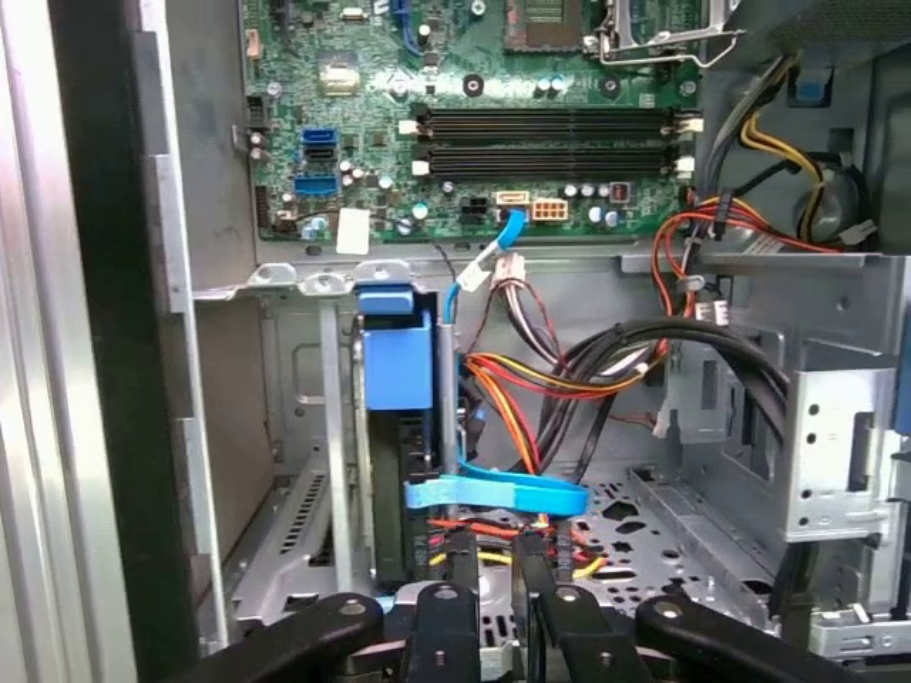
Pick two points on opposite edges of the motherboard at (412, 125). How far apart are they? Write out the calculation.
Actual size ≈ 23.7 cm
Endpoints: (246, 125), (693, 125)
Size in pixels = 693 − 246 = 447 px
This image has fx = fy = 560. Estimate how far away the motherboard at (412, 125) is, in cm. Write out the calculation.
Depth = focal length × actual size / size in pixels = 560 × 23.7 / 447 = 29.7 cm
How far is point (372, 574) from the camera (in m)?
0.199
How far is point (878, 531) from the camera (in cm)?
19.9
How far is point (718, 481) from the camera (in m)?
0.310
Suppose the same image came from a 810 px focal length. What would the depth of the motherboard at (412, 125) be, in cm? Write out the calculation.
Depth = focal length × actual size / size in pixels = 810 × 23.7 / 447 = 42.9 cm
